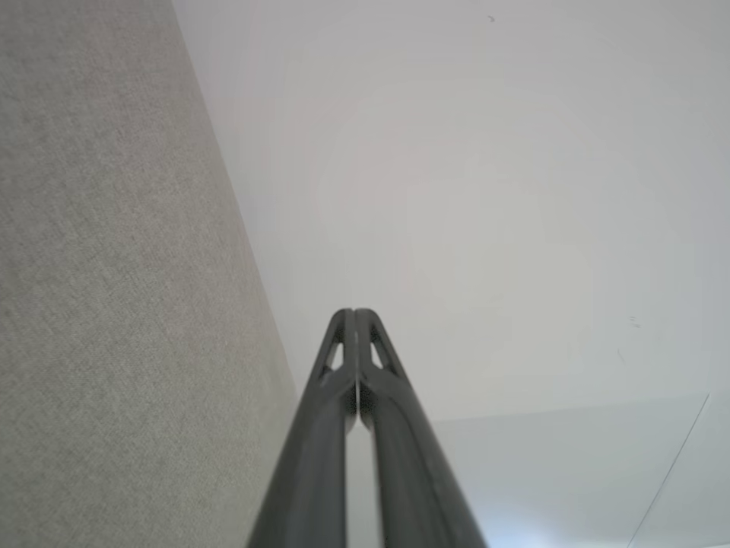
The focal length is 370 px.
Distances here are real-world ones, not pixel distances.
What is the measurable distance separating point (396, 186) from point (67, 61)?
399 mm

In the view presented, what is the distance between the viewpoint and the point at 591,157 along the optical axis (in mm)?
481

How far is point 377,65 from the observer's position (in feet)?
1.504

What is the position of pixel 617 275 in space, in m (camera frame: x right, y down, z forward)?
(0.372, 0.001, 0.553)

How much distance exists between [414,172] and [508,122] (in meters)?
0.134

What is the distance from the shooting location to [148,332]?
0.724 ft

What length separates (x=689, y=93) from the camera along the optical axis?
1.429 feet

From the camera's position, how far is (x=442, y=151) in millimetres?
502

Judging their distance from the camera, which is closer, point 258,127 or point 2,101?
point 2,101

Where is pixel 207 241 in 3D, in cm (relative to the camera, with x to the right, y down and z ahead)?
(-13.0, -2.7, 30.6)

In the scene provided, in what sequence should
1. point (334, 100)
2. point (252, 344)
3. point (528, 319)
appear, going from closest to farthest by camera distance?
point (252, 344), point (334, 100), point (528, 319)

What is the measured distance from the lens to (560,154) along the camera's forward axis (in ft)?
1.601

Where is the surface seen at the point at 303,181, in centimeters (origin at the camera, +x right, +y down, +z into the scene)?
(-8.9, -13.3, 53.2)

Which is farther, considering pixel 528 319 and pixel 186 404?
pixel 528 319

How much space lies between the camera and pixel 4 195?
144 millimetres

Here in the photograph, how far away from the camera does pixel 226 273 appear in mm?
334

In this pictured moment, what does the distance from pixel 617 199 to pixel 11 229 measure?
0.608 m

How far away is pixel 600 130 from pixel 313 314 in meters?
0.491

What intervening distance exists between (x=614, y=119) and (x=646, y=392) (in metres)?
0.485

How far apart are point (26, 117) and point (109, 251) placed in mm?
72

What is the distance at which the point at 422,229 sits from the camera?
55.6cm

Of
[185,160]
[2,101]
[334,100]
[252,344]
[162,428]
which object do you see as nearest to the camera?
[2,101]

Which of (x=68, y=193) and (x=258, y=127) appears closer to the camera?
(x=68, y=193)
